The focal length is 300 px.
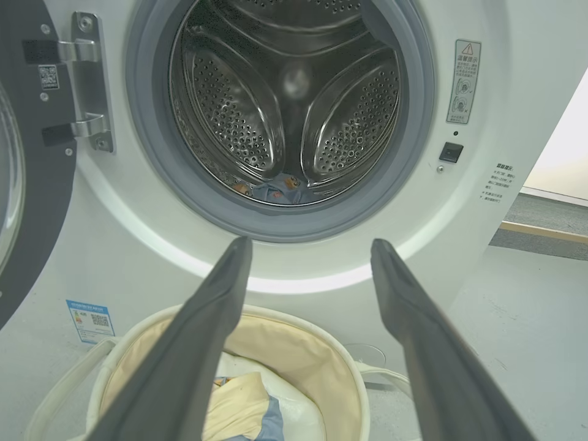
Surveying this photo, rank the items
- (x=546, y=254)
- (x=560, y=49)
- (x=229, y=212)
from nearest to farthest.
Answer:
(x=560, y=49)
(x=229, y=212)
(x=546, y=254)

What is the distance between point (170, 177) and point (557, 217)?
57.96 inches

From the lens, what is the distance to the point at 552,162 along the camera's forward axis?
1.225 metres

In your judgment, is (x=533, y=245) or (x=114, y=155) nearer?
(x=114, y=155)

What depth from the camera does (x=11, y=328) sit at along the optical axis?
0.583 m

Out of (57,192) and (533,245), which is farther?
(533,245)

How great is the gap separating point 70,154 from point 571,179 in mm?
1751

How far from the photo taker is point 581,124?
1.117 metres

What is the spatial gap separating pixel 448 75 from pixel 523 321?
834mm

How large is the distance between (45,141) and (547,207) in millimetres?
1624

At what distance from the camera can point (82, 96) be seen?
12.52 inches

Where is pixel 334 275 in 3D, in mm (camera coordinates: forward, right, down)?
(438, 57, 80)

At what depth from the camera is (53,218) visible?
0.315 meters

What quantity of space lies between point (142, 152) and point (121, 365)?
0.246m

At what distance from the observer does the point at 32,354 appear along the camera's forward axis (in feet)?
1.806

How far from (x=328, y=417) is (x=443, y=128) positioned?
1.305 feet

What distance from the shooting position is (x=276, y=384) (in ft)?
1.515

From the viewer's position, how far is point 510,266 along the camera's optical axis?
1025mm

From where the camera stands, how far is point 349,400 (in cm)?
37.5

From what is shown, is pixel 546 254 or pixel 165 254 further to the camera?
pixel 546 254

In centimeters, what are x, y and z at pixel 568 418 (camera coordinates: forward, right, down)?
(57.3, 57.4, 41.9)

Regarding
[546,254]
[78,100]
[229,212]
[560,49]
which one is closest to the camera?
[560,49]

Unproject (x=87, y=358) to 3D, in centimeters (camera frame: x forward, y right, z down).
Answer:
(40.1, -26.1, 17.5)
